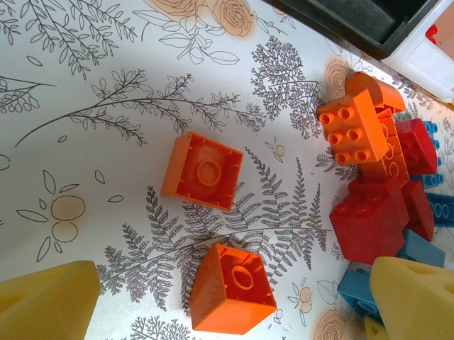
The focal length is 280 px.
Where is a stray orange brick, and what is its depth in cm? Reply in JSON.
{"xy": [202, 173], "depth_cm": 13.6}
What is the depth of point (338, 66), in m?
0.224
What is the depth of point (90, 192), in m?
0.123
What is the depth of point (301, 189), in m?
0.192
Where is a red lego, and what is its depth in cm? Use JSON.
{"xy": [421, 223], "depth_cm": 21.6}
